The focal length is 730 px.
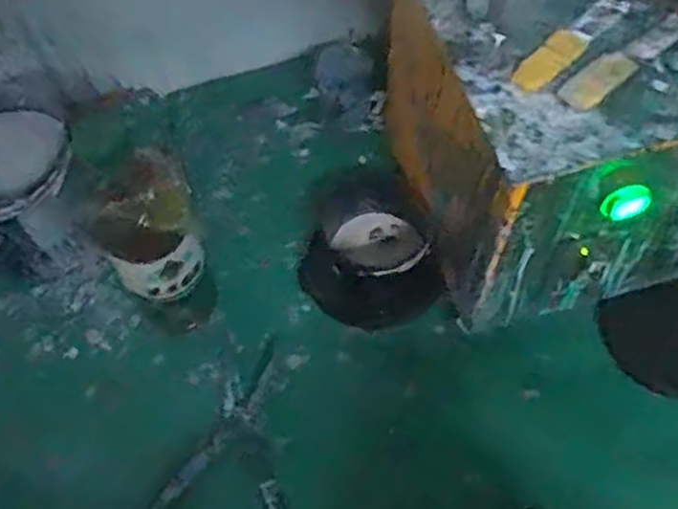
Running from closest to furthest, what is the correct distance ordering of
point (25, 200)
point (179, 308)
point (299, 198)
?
1. point (25, 200)
2. point (179, 308)
3. point (299, 198)

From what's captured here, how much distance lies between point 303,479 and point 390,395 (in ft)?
0.318

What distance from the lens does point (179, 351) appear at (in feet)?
1.908

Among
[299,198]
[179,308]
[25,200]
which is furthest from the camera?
[299,198]

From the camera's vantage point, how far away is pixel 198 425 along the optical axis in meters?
0.546

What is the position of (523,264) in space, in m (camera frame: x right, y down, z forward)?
(0.127, 0.007, 0.502)

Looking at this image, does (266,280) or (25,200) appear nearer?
(25,200)

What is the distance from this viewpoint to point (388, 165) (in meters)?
0.678

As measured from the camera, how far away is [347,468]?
1.876 ft

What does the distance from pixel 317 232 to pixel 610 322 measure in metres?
0.258

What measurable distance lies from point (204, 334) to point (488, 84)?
0.302 metres

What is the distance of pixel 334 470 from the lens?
0.570 metres

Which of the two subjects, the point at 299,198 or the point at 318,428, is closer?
the point at 318,428

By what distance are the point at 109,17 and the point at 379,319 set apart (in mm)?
360

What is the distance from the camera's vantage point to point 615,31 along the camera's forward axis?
1.447 ft

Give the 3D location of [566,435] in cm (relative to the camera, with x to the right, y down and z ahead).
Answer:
(18.4, 14.7, 59.1)

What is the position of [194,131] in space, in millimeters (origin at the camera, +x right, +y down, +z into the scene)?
(-143, -121, 714)

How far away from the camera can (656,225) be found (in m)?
0.501

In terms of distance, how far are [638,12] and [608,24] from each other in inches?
0.83

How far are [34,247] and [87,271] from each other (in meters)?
0.058

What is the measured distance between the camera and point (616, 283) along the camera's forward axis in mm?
567

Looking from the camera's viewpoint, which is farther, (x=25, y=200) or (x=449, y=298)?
(x=449, y=298)

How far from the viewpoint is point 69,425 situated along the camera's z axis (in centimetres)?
55.8
